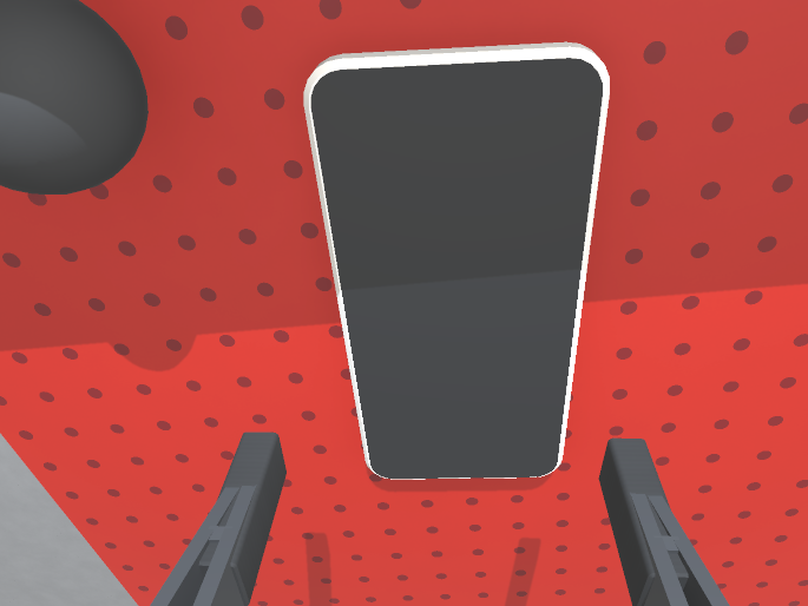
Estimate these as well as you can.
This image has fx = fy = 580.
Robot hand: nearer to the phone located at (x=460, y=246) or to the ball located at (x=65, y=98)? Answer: the phone
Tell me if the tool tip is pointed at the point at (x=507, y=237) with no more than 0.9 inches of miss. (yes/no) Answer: no
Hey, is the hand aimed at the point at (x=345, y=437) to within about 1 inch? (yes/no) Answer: no
